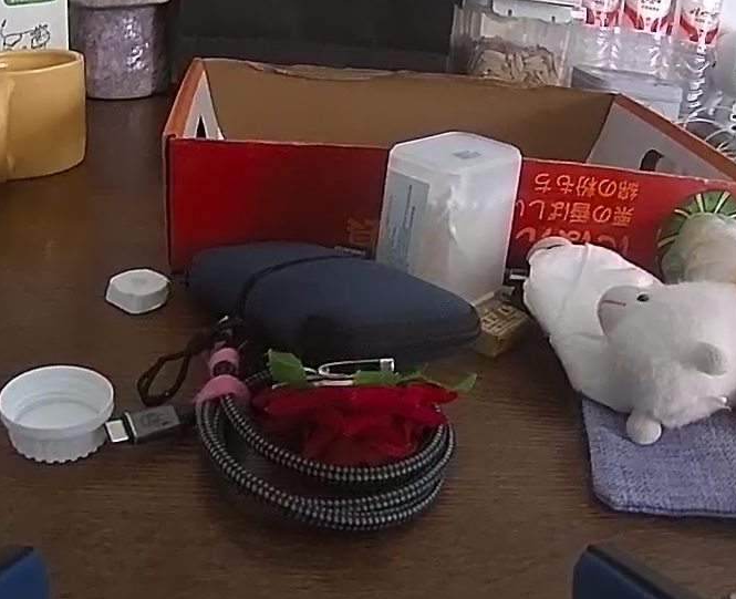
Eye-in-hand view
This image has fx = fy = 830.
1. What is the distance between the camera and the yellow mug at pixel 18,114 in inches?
20 inches
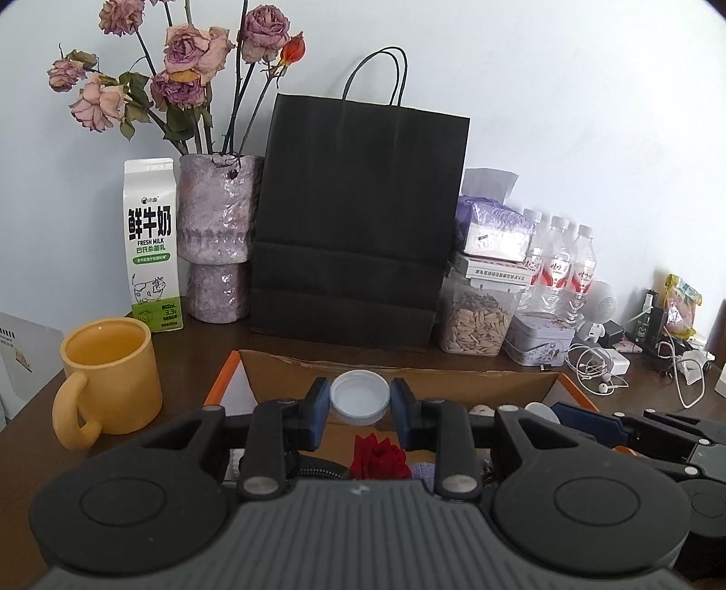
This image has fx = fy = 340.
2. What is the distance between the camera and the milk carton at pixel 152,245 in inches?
14 inches
